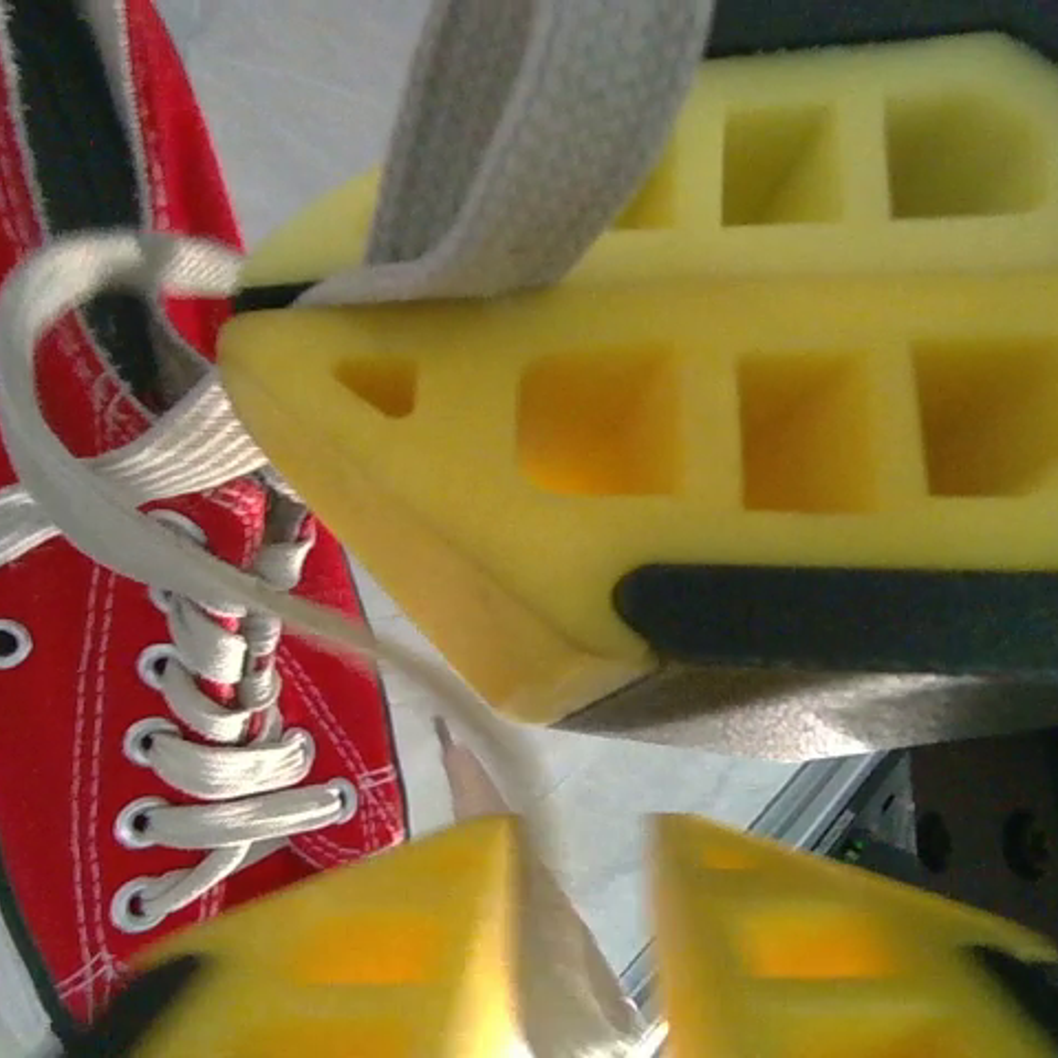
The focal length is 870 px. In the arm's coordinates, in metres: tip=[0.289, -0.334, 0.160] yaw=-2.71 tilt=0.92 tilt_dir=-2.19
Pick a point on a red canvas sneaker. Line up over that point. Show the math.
Red canvas sneaker: pixel (170, 759)
Going straight down, the gripper lands at: (207, 721)
Error right in the picture ≈ -0.004 m
Error up in the picture ≈ -0.007 m
Picture right, in the arm's axes = (cos(yaw), sin(yaw)) = (cos(-2.71), sin(-2.71)) = (-0.908, -0.418)
Picture up, in the arm's axes = (-sin(yaw), cos(yaw)) = (0.418, -0.908)
Move = error right × picture right + error up × picture up = -0.004 × (-0.908, -0.418) + (-0.007) × (0.418, -0.908) = (0.001, 0.008) m
New position = tip + move = (0.289, -0.334) + (0.001, 0.008) = (0.290, -0.326) m
Distance to move = √(0.001² + 0.008²) = 0.008 m
Lined up before moving (within 0.02 m)? 0.008 < 0.02, so yes
